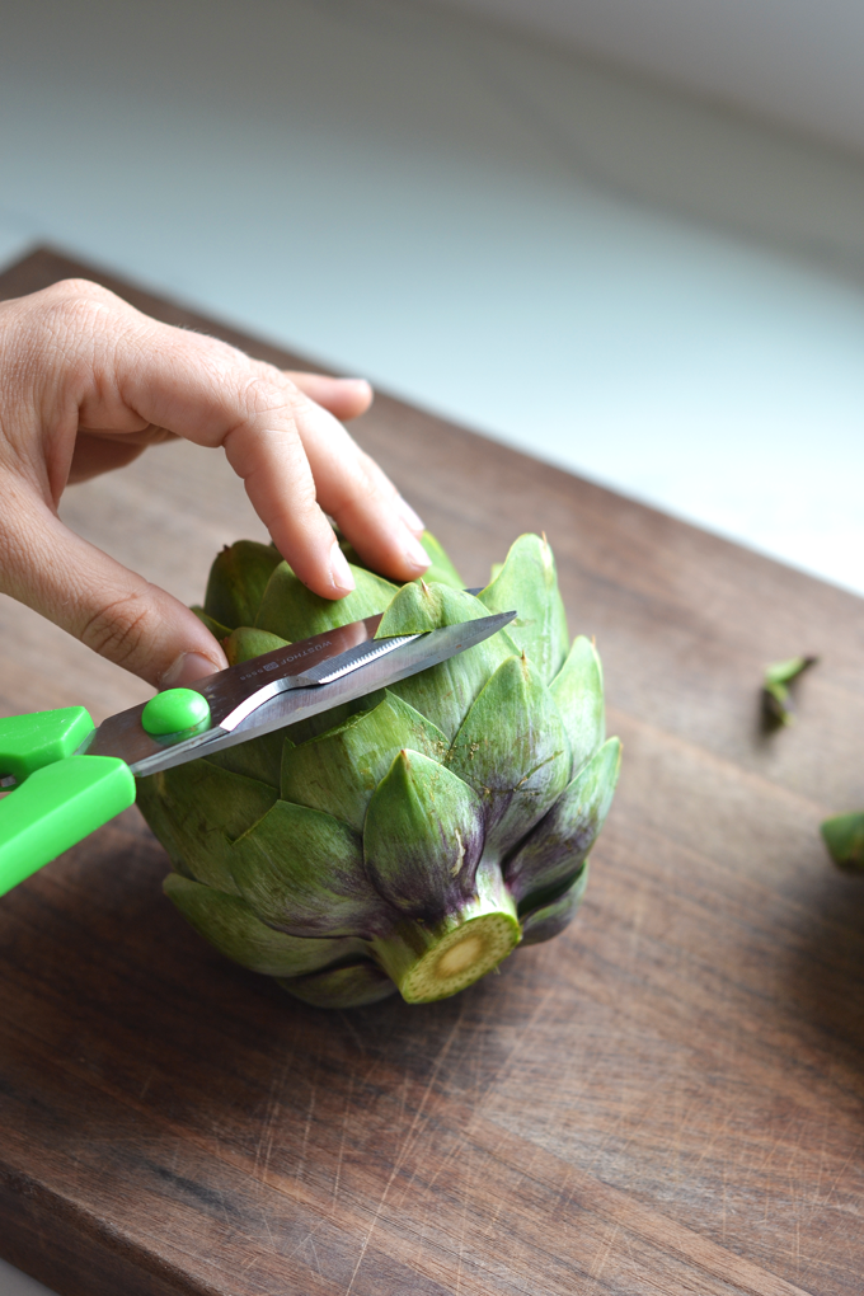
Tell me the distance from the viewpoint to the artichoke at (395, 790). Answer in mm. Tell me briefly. The artichoke at (395, 790) sits 339 mm from the camera.
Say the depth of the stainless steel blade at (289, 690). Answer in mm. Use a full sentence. From the lens, the stainless steel blade at (289, 690) is about 351 mm away.
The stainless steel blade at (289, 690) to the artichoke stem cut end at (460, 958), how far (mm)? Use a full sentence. distance from the stainless steel blade at (289, 690) to the artichoke stem cut end at (460, 958) is roughly 72 mm
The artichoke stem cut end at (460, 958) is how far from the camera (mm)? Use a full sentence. The artichoke stem cut end at (460, 958) has a depth from the camera of 368 mm.
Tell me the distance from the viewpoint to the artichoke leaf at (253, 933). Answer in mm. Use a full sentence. Measured from the camera, the artichoke leaf at (253, 933) is 363 mm away.
